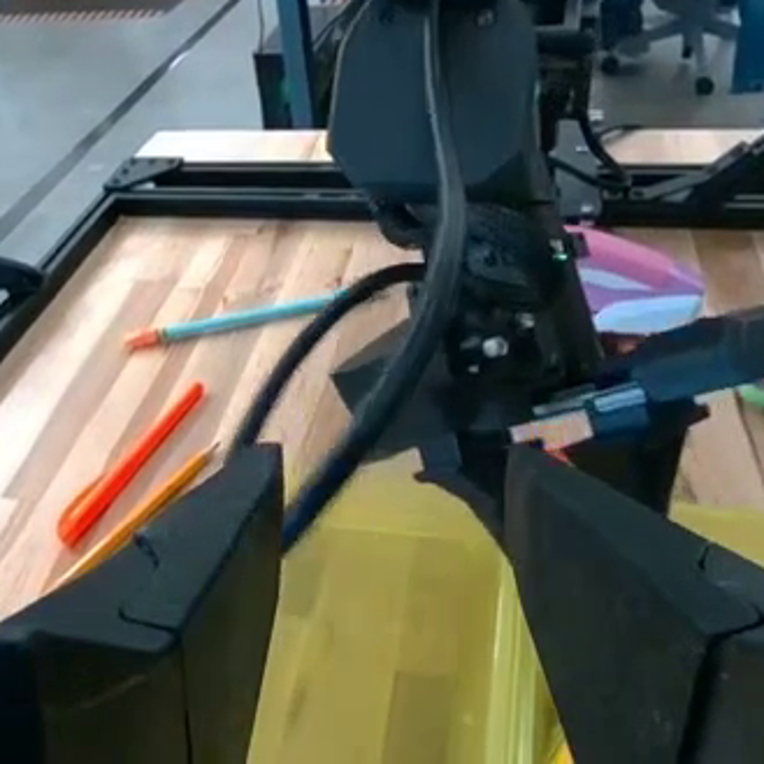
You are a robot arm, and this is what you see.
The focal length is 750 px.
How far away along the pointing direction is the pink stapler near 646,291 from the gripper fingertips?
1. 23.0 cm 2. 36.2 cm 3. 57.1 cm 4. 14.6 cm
2. 36.2 cm
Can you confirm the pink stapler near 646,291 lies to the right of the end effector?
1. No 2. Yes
2. Yes
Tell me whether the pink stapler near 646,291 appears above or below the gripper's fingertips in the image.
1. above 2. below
1. above
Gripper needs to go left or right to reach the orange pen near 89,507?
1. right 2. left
2. left
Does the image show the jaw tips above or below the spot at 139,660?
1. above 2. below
1. above
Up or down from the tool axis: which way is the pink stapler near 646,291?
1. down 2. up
1. down
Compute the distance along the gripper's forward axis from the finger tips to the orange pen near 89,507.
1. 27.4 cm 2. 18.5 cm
1. 27.4 cm
